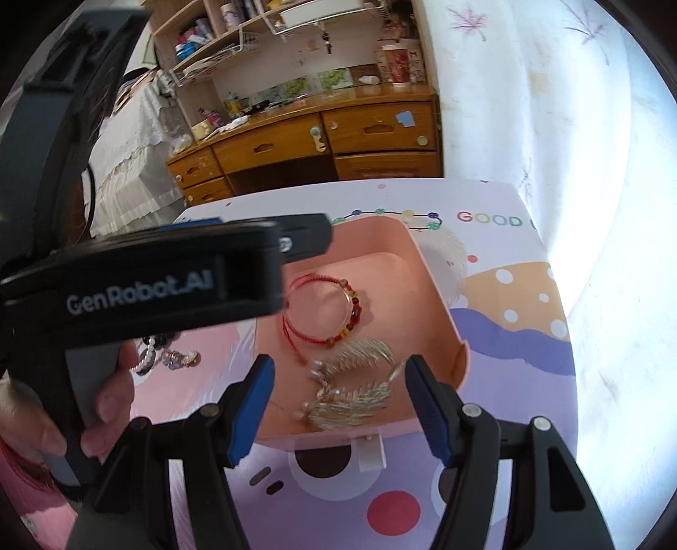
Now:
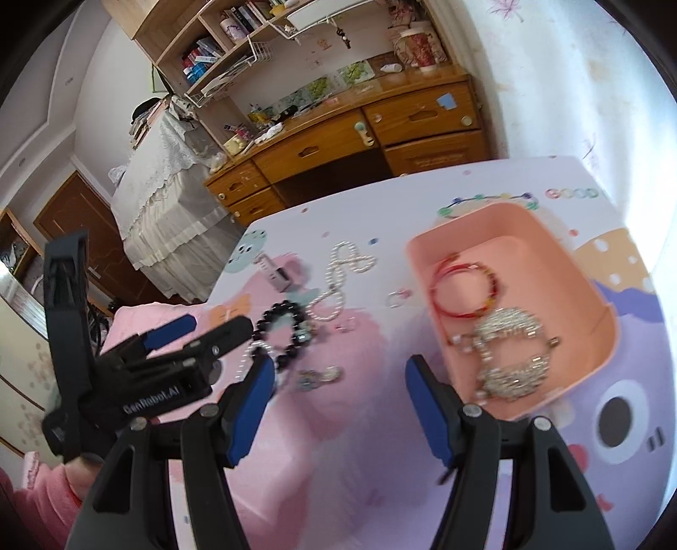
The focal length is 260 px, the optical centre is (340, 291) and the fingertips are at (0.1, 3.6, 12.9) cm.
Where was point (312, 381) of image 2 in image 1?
[175, 362]
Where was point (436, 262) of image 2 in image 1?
[302, 270]
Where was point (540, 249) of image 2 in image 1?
[415, 270]
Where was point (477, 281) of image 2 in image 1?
[337, 298]
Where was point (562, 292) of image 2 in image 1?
[430, 321]
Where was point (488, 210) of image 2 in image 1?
[367, 223]
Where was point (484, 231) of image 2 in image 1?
[362, 244]
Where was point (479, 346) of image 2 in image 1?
[320, 371]
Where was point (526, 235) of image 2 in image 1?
[405, 254]
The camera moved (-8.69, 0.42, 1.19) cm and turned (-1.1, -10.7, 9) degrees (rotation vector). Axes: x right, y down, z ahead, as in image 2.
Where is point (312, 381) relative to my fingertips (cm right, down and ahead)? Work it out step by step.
In image 1: (175, 362)
Lens distortion: too large to triangulate
Depth by eye: about 24.6 cm
Right of the camera: about -2.7 cm
Down from the camera: about 9.0 cm
Offset = (right, down, depth) - fingertips = (-2.7, 9.0, 24.6) - (0.1, 3.6, 12.9) = (-2.8, 5.4, 11.7) cm
If I closed now, would that point be between the fingertips? no
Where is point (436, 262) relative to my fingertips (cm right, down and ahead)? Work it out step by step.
In image 1: (302, 270)
Lens distortion: small
With the camera's turn undone = (302, 270) rotated by (1.1, 10.7, -9) degrees = (347, 268)
Disparity in x = 347 - 436 = -89 px
Pixels from centre = 347 - 340 = 7 px
Depth = (focal length * move right - pixels from centre * move ahead) / disparity = (260 * (-8.69) - 7 * 1.19) / (-89) = (-2259.4 - 8.33) / (-89) = -2267.73 / (-89) = 25.5 cm
Right of the camera: about 10.0 cm
Down from the camera: about -3.1 cm
Offset = (right, down, depth) - fingertips = (10.0, -3.1, 25.5) - (0.1, 3.6, 12.9) = (9.9, -6.7, 12.6) cm
If I closed now, would that point be between the fingertips? no
